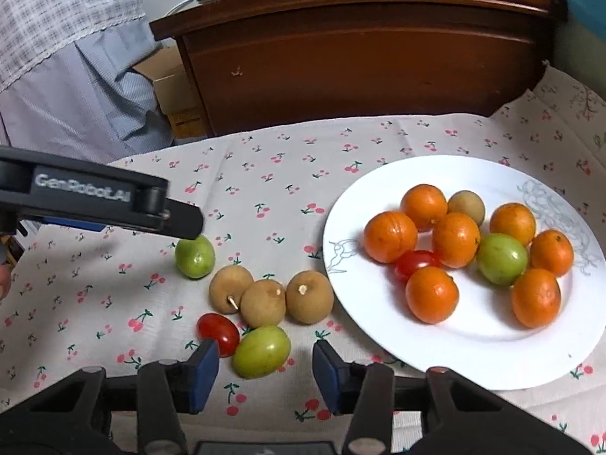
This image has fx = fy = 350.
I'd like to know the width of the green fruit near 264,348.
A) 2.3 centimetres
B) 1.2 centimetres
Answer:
A) 2.3 centimetres
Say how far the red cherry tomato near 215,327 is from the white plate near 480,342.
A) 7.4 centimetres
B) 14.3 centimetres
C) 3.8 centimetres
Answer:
B) 14.3 centimetres
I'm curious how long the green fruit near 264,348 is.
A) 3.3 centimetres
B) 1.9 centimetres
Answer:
A) 3.3 centimetres
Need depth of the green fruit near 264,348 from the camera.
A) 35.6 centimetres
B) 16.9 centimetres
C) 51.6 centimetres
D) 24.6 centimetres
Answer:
B) 16.9 centimetres
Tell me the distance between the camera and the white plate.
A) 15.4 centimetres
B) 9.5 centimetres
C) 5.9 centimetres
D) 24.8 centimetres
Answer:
A) 15.4 centimetres
